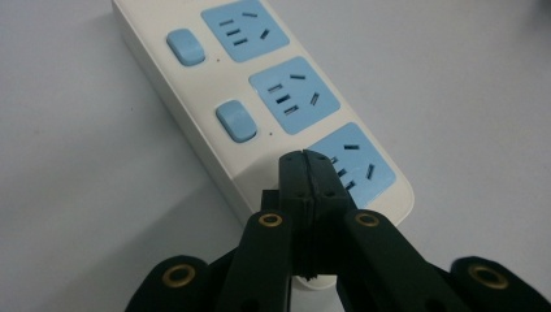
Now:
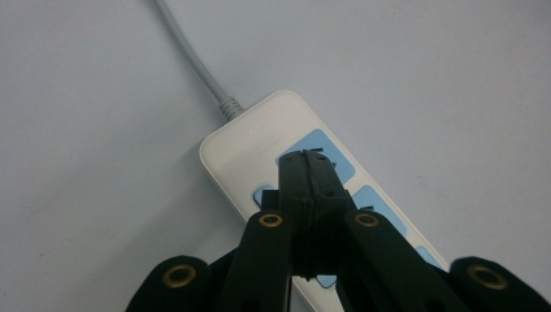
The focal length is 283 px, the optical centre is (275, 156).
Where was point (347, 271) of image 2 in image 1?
on the gripper
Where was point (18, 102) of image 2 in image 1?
out of view
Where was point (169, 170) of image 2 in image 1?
[77, 28]
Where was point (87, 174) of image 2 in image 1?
out of view
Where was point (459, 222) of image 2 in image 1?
[398, 138]
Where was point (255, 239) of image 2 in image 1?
on the gripper
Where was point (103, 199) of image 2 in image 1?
out of view
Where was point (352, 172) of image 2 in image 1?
[287, 43]
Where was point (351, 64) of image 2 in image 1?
out of view
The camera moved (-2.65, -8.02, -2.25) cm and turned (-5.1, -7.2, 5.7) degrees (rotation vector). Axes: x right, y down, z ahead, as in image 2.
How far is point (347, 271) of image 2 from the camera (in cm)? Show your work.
Match in image 1: it moves with the camera, so can't triangulate
Depth by eye: about 6.6 cm
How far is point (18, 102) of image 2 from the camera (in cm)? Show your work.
Match in image 1: out of view, so can't triangulate
Depth by eye: about 18.0 cm
